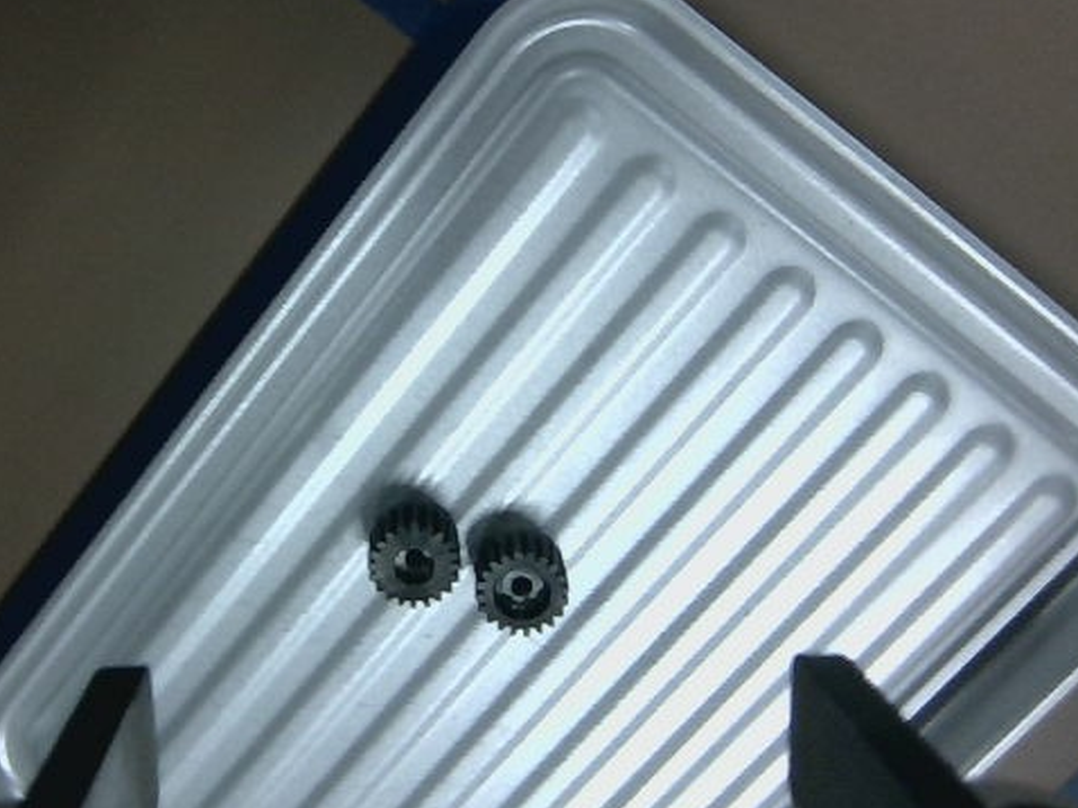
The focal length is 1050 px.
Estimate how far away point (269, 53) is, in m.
0.228
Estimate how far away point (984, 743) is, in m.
0.252
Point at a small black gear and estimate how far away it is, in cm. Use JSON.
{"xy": [416, 538], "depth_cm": 23.7}
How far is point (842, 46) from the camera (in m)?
0.223
